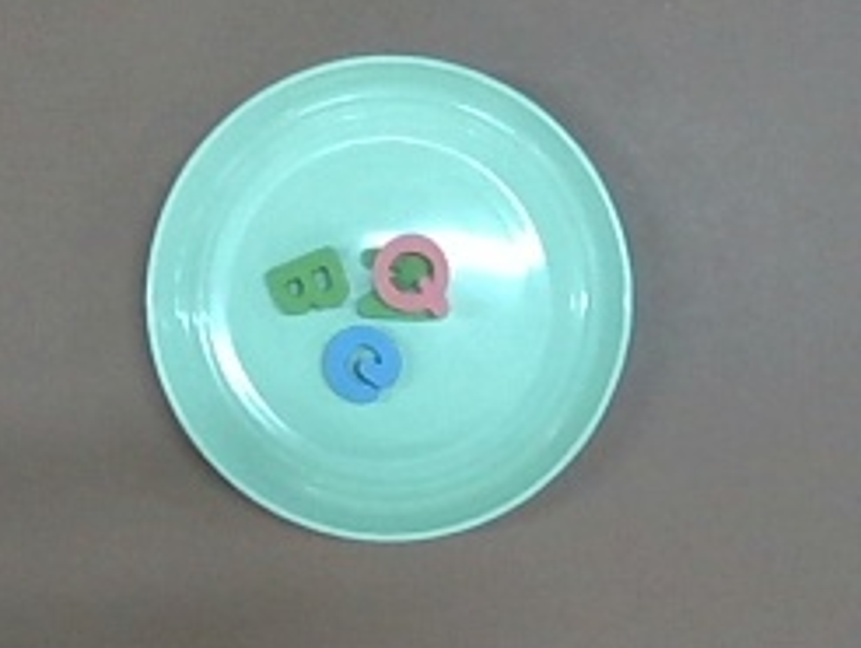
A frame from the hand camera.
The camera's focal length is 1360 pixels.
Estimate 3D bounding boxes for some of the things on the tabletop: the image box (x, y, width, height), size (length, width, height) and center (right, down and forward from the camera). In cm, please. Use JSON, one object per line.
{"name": "light green plate", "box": [147, 56, 487, 487], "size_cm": [19.6, 19.5, 1.6], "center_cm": [-1.7, -1.0, 57.0]}

